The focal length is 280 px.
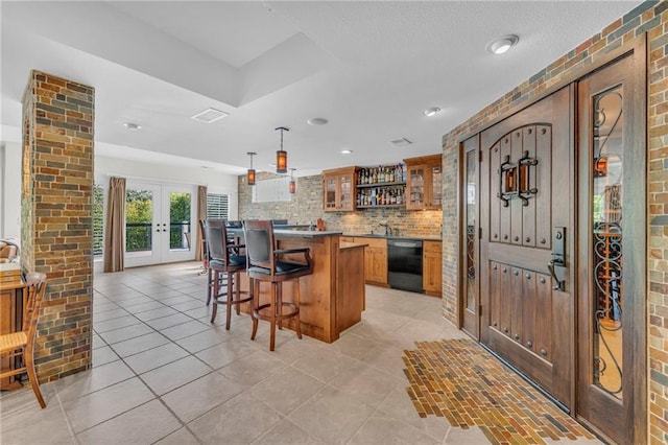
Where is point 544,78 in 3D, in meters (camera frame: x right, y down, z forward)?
(1.65, -1.12, 2.20)

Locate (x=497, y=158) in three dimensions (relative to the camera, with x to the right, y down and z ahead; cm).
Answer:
(157, -62, 269)

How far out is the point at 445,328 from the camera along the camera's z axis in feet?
11.3

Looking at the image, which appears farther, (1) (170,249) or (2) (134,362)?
(1) (170,249)

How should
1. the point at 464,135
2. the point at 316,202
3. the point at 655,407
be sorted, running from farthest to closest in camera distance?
the point at 316,202 > the point at 464,135 > the point at 655,407

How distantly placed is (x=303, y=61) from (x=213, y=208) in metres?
7.36

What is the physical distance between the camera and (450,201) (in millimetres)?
3729

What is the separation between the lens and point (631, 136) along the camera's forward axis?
1.54m

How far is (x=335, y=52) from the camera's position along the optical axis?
199cm

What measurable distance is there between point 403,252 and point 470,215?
2.15m

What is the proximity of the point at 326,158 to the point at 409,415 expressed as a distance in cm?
443

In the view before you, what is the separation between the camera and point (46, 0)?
181 cm

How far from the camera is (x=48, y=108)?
7.38 feet

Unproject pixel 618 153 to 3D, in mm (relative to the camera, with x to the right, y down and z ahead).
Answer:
(1699, -415, 1676)

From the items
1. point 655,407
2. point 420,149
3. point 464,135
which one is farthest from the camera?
point 420,149

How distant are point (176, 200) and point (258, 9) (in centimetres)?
704

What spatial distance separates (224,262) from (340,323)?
1.53 meters

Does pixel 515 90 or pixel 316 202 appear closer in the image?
pixel 515 90

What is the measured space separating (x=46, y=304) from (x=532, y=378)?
12.9 feet

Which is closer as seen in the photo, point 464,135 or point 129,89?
point 129,89

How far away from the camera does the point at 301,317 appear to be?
326 cm

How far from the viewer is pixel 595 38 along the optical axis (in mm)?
1794

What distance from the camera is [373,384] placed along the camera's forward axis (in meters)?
2.25
